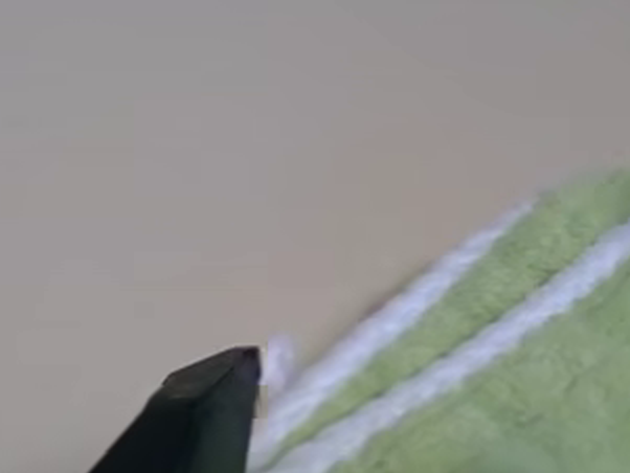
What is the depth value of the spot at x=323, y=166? About 331 mm
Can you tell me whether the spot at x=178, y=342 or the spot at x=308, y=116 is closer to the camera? The spot at x=178, y=342
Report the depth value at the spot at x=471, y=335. About 219 mm
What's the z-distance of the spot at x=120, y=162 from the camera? About 305 mm
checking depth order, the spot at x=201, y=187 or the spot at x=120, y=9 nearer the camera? The spot at x=201, y=187
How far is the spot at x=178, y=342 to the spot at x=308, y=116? About 134 mm
